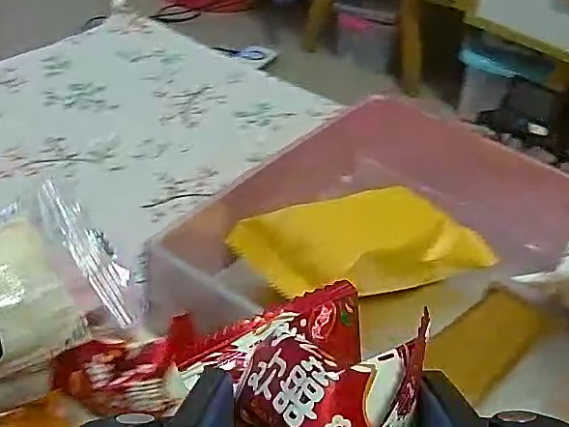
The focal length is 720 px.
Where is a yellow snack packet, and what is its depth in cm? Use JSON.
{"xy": [385, 241], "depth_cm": 31.1}
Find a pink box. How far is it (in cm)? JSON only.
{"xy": [526, 206], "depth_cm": 39.4}
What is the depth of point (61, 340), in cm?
18.3
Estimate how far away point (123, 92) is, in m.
0.48
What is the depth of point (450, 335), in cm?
31.1
